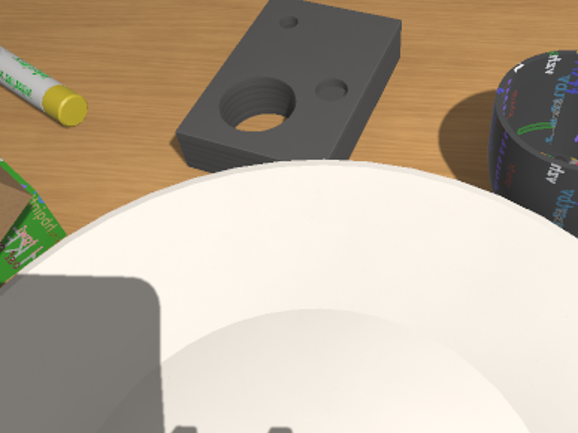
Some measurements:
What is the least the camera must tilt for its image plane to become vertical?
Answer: 52 degrees
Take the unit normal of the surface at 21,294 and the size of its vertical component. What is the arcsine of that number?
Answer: 54 degrees
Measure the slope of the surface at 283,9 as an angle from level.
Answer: 1 degree
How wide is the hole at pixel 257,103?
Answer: 4 cm
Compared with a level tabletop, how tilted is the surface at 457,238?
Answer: 34 degrees
